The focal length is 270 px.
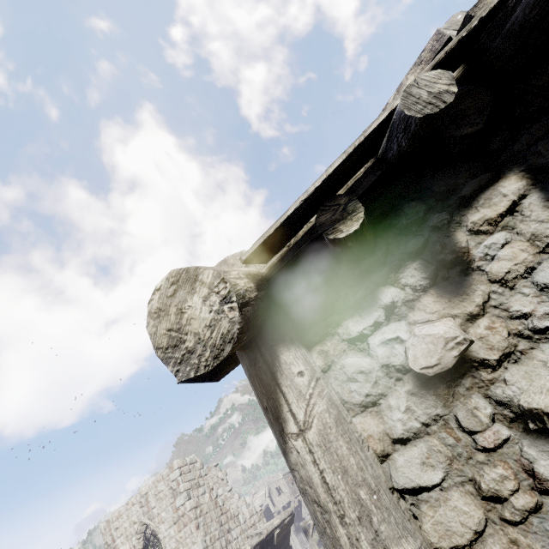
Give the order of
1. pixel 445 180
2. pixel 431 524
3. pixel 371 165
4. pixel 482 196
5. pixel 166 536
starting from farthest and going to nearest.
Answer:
pixel 166 536, pixel 371 165, pixel 445 180, pixel 482 196, pixel 431 524

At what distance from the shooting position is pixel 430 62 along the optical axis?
1.53 m

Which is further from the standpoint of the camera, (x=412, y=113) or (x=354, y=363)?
(x=354, y=363)

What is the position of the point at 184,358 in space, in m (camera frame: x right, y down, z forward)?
(-0.46, 0.43, 1.40)

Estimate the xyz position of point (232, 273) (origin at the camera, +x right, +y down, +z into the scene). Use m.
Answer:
(-0.23, -0.01, 1.54)

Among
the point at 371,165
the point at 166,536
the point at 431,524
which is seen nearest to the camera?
the point at 431,524

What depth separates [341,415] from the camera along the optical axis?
1541mm

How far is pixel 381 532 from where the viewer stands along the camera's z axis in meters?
1.22

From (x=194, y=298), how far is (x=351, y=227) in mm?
963

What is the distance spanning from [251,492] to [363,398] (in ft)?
282

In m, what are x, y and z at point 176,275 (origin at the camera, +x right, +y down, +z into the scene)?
(-0.52, 0.01, 1.45)

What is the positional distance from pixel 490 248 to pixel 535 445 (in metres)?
0.96

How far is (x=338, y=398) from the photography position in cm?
164

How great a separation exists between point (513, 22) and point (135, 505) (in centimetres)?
2159

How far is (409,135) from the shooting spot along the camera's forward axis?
57.7 inches

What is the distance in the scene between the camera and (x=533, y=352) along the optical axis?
1298 millimetres

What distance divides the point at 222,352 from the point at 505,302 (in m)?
1.47

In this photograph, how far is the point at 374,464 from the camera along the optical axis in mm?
1390

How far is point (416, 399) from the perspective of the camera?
1.46 metres

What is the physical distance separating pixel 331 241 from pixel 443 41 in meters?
1.18

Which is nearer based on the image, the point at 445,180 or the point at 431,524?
the point at 431,524

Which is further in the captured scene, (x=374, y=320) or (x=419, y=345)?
(x=374, y=320)

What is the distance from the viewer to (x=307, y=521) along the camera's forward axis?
1744 centimetres
